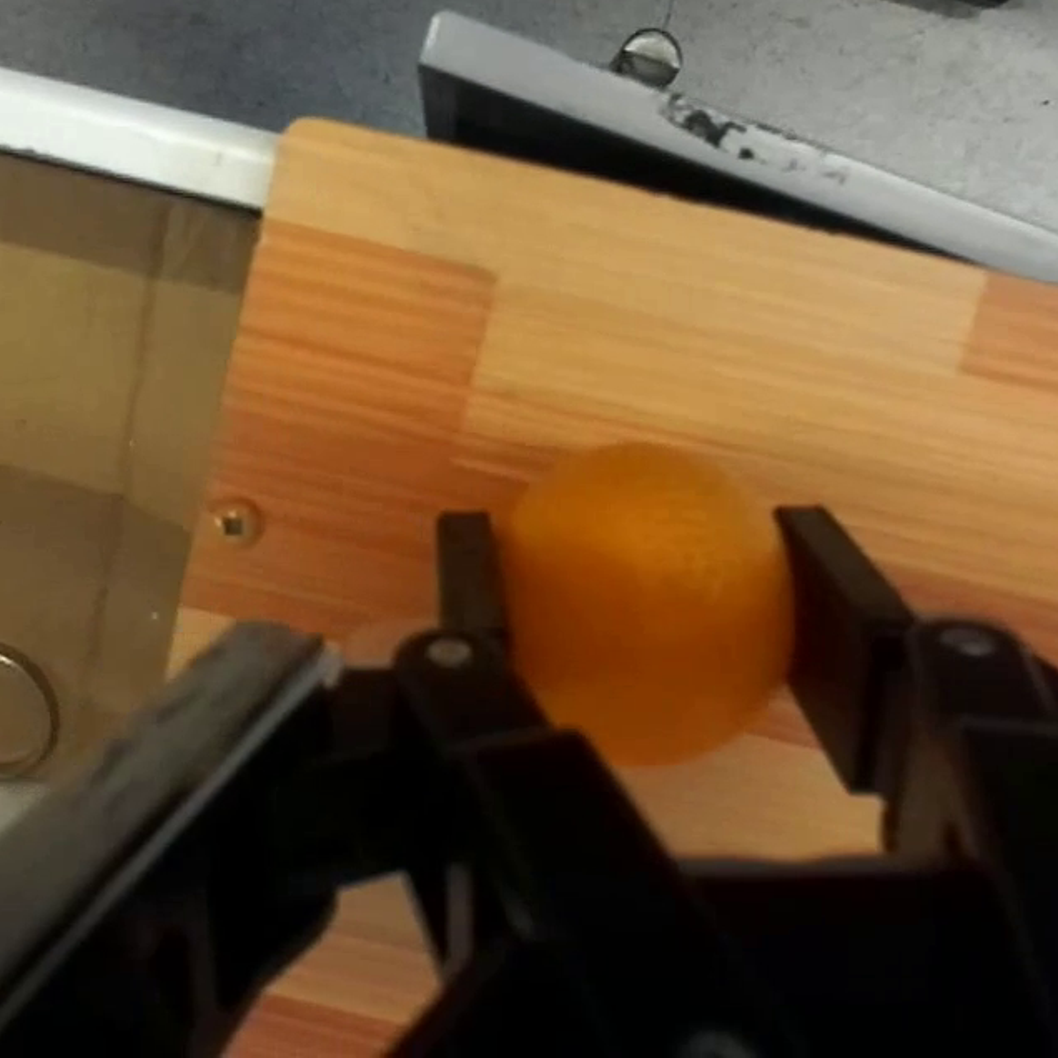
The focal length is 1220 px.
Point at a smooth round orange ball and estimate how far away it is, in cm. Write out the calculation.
Location: (646, 619)
Opposite edges: (625, 443), (674, 761)
Size in pixels = √((674 - 625)² + (761 - 443)²) = 322 px
Physical size ≈ 4.2 cm
Distance from the camera = focal length · physical size / size in pixels = 1220 · 4.2 / 322 = 15.9 cm
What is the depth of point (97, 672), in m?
0.307
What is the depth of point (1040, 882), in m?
0.084
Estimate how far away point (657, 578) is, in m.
0.152
